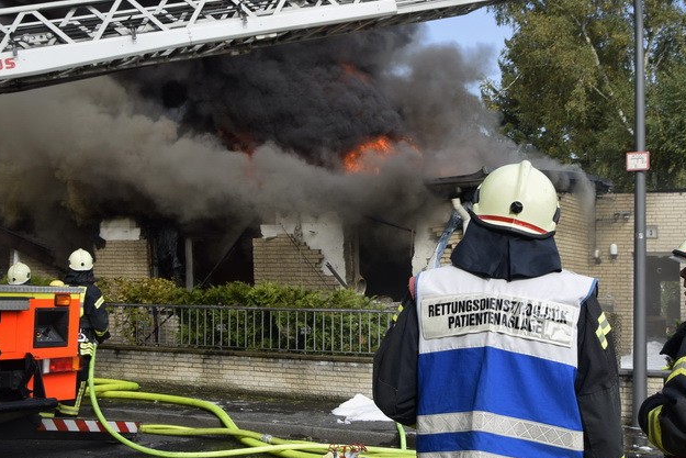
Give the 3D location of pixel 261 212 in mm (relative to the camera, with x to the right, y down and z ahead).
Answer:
(-1373, -282, 16102)

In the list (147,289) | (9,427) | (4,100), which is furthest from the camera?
(4,100)

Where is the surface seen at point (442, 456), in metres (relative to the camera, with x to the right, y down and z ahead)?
(0.28, 0.64, 2.73)

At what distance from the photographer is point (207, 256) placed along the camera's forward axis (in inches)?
712

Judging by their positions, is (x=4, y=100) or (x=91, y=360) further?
(x=4, y=100)

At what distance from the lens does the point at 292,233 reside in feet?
52.8

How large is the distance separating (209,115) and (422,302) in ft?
49.0

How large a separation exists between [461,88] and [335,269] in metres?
5.66

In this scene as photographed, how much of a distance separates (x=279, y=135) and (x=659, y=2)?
607 inches

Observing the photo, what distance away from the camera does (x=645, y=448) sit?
826cm

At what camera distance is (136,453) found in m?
8.27

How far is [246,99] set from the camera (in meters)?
16.8

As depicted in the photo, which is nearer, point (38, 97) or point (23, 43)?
point (23, 43)

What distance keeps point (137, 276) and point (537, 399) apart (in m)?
14.9

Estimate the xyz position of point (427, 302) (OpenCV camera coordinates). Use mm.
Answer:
(248, 215, 2787)

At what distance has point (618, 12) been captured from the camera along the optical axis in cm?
2730

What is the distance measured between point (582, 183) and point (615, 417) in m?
15.7

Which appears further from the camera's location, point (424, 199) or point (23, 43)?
point (424, 199)

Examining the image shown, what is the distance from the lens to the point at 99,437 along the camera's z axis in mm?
8215

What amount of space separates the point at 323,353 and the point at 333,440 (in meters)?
2.30

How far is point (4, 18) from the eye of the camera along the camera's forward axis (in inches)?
621

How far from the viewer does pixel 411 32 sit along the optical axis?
19730 millimetres

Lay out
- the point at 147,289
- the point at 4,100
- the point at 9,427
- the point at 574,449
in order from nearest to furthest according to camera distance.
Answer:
the point at 574,449
the point at 9,427
the point at 147,289
the point at 4,100
